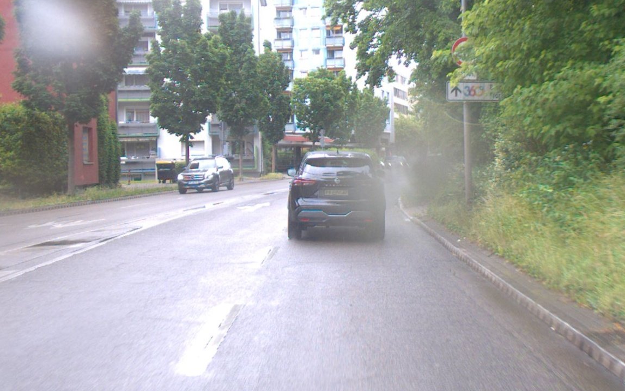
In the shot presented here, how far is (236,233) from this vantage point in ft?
61.9

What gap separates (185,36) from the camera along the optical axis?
50112 mm

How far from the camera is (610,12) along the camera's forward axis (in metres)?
12.5

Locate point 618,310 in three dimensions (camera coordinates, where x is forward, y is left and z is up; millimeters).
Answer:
(7652, -2701, -963)

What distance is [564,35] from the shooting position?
13.5 m

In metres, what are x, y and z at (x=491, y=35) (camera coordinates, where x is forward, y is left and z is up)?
(15.57, -3.22, 2.74)

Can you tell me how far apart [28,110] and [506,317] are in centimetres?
2958

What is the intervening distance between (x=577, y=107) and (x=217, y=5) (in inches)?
2492

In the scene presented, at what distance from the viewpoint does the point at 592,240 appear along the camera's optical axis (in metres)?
9.86

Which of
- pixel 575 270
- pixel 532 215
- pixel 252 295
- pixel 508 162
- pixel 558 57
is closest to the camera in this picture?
pixel 575 270

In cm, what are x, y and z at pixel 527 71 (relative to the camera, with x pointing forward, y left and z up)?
(1423, -355, 195)

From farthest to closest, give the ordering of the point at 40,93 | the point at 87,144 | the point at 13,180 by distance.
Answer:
the point at 87,144
the point at 13,180
the point at 40,93

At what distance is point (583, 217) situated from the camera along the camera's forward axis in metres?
11.0

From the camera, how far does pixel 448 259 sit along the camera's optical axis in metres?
14.0

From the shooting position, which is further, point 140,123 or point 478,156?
point 140,123

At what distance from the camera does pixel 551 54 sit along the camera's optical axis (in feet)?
44.8

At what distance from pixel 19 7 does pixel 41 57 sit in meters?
7.15

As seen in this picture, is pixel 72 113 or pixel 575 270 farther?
pixel 72 113

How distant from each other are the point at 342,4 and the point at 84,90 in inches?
461

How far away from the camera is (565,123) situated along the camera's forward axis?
1326cm

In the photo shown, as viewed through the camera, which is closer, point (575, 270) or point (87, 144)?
point (575, 270)

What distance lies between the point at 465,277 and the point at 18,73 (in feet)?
105

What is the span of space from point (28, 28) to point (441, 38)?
54.1 ft
